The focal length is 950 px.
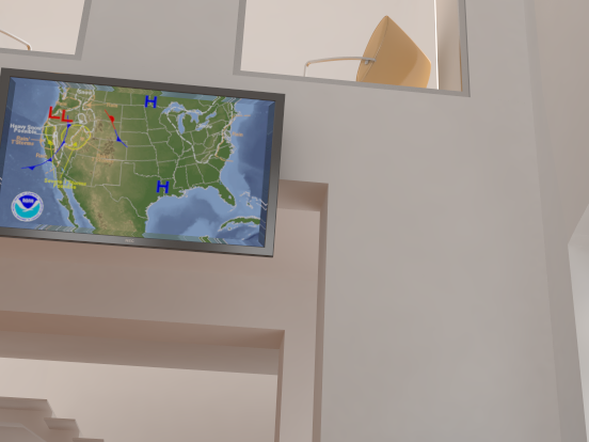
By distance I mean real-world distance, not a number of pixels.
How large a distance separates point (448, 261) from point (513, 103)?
3.43 ft

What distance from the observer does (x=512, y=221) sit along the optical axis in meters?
4.85

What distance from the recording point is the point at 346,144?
16.2 ft

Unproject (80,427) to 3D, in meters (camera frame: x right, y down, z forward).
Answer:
(-2.32, 2.24, 10.53)

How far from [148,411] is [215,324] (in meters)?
4.01

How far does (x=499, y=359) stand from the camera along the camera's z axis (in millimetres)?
4544

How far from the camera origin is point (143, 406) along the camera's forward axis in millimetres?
10680

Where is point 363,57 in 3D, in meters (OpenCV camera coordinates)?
(0.38, -0.91, 5.20)

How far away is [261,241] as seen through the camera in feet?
15.0

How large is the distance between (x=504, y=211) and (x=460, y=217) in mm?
240

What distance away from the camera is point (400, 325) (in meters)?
4.57

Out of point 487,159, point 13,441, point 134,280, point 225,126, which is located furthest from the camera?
point 13,441

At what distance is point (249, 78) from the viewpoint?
5046 millimetres

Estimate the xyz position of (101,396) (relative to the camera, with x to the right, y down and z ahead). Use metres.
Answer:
(-2.13, 1.93, 10.68)

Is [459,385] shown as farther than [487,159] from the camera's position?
No

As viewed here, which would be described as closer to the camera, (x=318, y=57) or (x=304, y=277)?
(x=318, y=57)

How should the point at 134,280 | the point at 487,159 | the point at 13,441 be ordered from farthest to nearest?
1. the point at 13,441
2. the point at 134,280
3. the point at 487,159

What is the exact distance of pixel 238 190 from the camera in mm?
4619

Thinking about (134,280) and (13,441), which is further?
(13,441)

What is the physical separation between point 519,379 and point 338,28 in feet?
7.03

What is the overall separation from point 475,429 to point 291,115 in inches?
71.9

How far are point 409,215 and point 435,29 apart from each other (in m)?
1.21

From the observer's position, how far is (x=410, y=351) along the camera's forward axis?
4.52 meters
